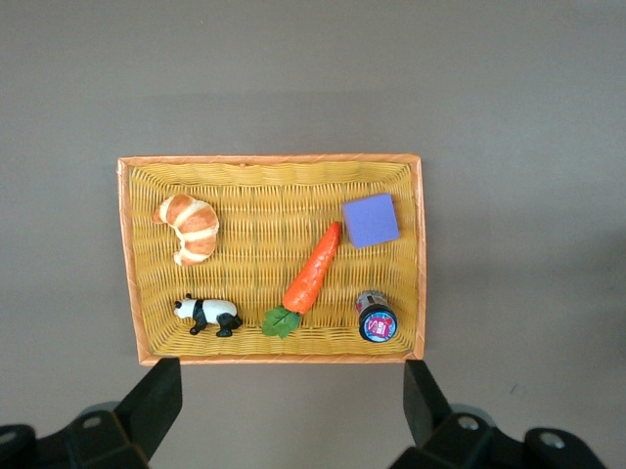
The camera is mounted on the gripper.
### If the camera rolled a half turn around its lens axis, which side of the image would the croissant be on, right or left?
Right.

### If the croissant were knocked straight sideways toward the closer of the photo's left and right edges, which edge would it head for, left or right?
Left.

